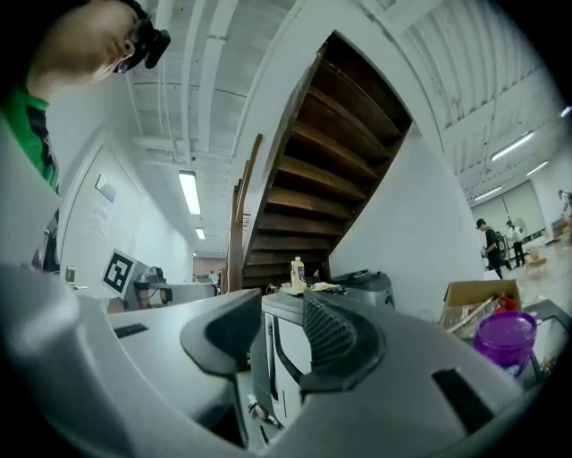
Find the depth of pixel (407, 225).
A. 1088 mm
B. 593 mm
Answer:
A.
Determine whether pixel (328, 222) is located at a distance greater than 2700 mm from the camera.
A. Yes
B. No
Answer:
B.
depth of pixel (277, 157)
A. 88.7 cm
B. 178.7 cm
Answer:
A.
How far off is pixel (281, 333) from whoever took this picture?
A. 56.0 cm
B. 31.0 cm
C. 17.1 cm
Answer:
A.
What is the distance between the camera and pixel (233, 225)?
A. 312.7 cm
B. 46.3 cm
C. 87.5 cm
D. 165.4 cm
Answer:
D.
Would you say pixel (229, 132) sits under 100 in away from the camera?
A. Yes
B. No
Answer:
A.
